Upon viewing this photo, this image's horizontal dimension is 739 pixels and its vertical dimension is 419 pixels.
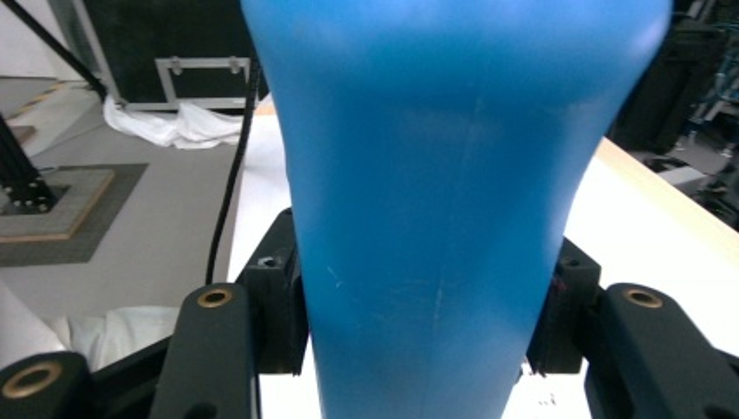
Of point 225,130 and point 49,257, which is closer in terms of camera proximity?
point 49,257

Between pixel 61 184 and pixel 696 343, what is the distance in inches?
76.58

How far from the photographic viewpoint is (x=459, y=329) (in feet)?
0.205

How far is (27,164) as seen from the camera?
132.9 cm

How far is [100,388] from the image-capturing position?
59mm

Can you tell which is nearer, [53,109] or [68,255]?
[68,255]

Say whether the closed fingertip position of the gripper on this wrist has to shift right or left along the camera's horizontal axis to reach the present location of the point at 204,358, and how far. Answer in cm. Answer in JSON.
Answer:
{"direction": "left", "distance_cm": 3.2}

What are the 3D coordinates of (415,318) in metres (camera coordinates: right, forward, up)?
(0.008, 0.061, -0.018)

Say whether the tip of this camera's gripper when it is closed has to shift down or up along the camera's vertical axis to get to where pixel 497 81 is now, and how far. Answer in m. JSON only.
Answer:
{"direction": "up", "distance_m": 0.020}

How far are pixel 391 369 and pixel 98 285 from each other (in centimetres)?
138.7

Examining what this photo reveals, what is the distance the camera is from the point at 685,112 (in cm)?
170.0

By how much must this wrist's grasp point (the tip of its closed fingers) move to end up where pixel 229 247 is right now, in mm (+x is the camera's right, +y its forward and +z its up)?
(-478, 1159, -122)

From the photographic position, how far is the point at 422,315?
61 millimetres

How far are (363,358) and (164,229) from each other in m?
1.490

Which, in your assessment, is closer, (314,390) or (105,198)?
(314,390)

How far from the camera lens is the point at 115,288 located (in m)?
1.151

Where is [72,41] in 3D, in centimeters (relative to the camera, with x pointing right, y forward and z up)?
(-156.2, 198.0, 88.3)

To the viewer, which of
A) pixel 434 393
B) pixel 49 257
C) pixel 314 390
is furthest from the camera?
pixel 49 257

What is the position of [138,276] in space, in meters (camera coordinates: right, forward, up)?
(-0.728, 1.190, -0.214)

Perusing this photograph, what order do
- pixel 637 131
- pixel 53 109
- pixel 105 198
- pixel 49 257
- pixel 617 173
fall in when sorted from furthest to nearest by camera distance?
1. pixel 53 109
2. pixel 637 131
3. pixel 105 198
4. pixel 49 257
5. pixel 617 173

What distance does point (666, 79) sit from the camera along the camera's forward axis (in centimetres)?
162.9

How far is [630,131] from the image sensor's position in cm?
178.9

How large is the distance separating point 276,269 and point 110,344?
0.447 m

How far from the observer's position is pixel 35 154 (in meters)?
1.728

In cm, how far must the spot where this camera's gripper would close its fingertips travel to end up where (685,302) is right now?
37.8

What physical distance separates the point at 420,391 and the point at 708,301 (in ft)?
1.363

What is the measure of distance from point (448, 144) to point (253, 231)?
390 mm
